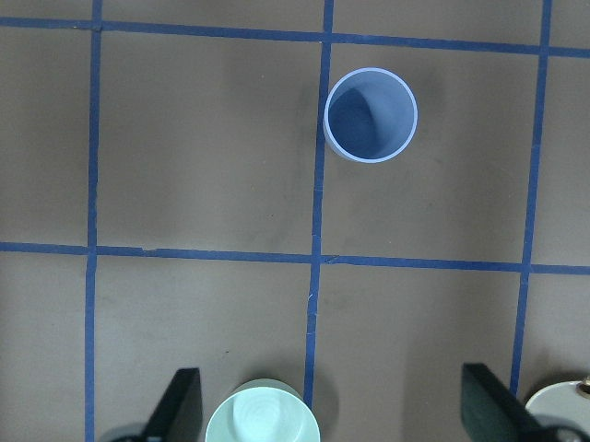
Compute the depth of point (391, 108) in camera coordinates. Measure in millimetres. about 402 millimetres
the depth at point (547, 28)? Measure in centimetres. about 46 centimetres
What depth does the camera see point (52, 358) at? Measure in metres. about 0.47 metres
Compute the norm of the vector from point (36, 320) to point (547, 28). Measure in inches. about 25 inches
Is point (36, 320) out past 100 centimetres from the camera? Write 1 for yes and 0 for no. 0
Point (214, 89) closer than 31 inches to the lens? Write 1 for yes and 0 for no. 1
